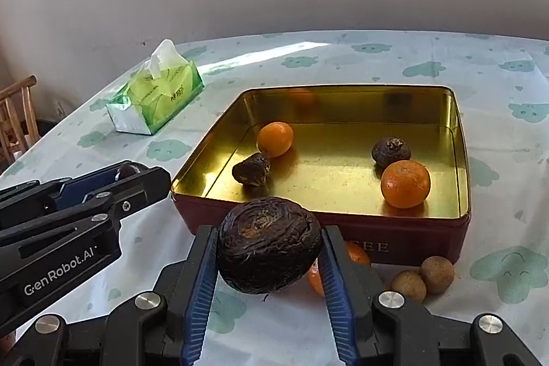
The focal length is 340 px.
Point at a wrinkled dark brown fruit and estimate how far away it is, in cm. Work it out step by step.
Position in the image: (267, 245)
Endpoints: (216, 245), (321, 245)
Apparent size = 321 - 216 = 105 px
True size ~ 3.5 cm
Depth = focal length * true size / apparent size = 340 * 3.5 / 105 = 11.3 cm
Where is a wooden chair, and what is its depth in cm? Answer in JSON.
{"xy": [5, 123], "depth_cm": 109.4}
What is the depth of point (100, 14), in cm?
113.3
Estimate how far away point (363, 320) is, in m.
0.071
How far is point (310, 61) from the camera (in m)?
0.546
